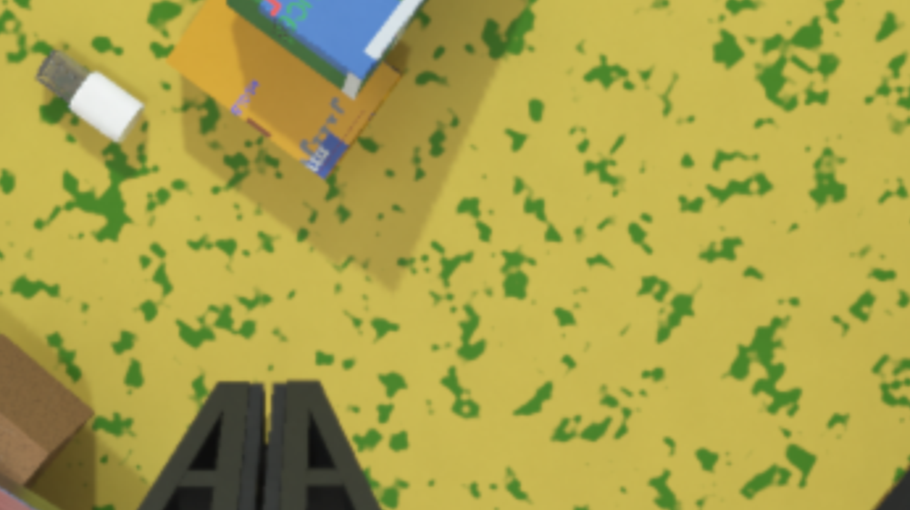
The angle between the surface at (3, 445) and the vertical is 90 degrees.
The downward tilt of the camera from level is 82 degrees.
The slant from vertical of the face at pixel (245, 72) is 90 degrees.
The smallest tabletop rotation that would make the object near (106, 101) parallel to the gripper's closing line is 36 degrees.
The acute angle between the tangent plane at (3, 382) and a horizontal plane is 90 degrees.
